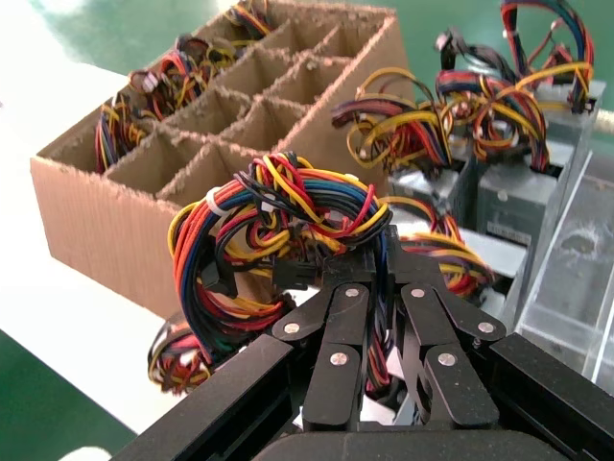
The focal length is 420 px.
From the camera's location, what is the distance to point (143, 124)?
1.724 ft

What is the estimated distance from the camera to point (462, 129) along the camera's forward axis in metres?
0.426

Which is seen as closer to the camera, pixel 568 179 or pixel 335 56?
pixel 568 179

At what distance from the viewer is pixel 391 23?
55.1 cm

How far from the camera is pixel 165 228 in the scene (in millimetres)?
406

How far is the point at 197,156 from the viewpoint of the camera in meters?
0.473

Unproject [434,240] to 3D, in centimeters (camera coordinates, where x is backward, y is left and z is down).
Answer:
(-28.8, -9.0, 0.7)

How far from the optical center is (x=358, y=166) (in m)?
0.527

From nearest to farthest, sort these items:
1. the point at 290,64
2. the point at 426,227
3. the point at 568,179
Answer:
the point at 426,227 → the point at 568,179 → the point at 290,64

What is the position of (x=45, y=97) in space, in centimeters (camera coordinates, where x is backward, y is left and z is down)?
(-109.3, 63.8, -32.7)

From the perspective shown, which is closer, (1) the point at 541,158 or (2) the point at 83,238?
(1) the point at 541,158

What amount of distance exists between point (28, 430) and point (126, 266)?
1.391 meters

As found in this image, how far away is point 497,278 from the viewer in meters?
0.334

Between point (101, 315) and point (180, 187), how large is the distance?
0.291m

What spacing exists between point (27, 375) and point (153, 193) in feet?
4.830

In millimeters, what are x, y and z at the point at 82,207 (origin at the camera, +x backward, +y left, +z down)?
(-467, 236, -24)

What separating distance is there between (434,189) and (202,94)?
1.069 ft

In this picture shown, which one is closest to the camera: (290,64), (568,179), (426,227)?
(426,227)

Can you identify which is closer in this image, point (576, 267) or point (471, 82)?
point (471, 82)

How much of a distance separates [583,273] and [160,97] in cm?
57.7

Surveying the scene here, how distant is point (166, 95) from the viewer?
1.827ft

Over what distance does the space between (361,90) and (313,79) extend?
0.599ft

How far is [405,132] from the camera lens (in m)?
0.415
